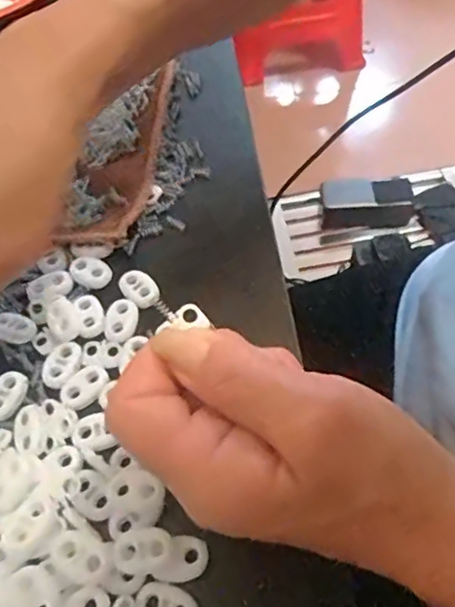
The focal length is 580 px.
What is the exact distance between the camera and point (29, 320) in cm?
29.0

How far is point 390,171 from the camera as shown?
905 mm

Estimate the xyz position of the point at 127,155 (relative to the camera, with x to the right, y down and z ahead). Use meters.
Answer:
(-0.059, -0.088, 0.338)

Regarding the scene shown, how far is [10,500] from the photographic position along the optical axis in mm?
236

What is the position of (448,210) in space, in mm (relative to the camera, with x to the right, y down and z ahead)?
(310, -132, 796)

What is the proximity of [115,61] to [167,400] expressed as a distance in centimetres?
13.5

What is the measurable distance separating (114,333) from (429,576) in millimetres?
165

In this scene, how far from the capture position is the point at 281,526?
0.584ft

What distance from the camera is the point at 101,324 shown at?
0.28 m

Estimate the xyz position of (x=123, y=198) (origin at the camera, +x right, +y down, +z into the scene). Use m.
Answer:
(-0.058, -0.059, 0.323)

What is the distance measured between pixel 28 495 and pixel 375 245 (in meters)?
0.60

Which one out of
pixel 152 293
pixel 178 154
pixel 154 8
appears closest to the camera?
pixel 154 8

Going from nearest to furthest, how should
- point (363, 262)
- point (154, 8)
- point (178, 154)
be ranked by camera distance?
point (154, 8), point (178, 154), point (363, 262)

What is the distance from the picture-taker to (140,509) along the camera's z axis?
0.23 meters

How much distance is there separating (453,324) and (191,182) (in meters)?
0.17

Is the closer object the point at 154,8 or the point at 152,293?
the point at 154,8

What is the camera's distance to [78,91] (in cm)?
22.0

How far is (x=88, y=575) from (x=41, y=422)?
0.227 ft

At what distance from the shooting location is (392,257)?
74.8cm

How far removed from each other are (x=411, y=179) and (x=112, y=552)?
0.81m

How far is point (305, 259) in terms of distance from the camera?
83.6cm

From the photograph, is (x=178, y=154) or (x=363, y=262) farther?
(x=363, y=262)
